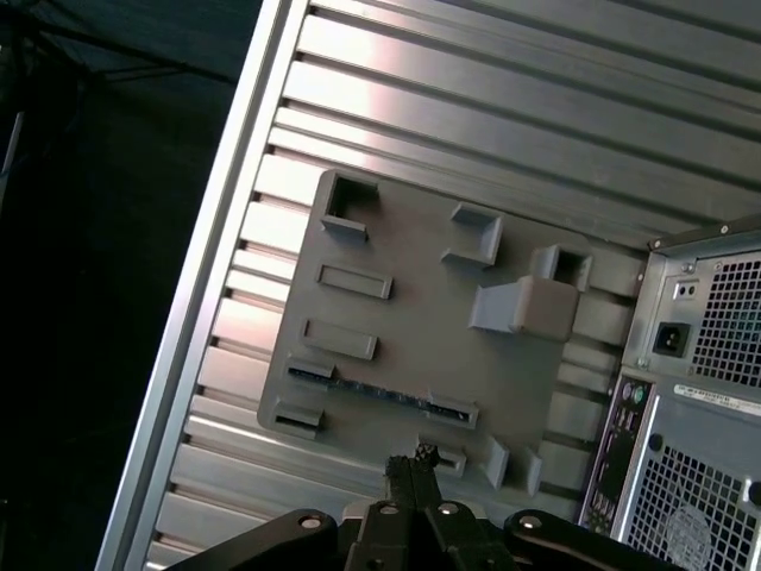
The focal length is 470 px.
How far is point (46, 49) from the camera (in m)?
0.982
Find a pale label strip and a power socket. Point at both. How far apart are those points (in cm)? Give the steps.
Pale label strip: at (716, 400), depth ≈ 25.7 cm
Power socket: at (671, 338), depth ≈ 33.7 cm
Gap in the image plane ≈ 3.6 cm
Depth gap = 33.7 - 25.7 = 8.0 cm
Straight-line distance = √(gap in the image plane² + depth gap²) = √(3.6² + 8.0²) = 8.8 cm
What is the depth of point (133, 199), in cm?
121.5
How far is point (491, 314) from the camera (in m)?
0.310
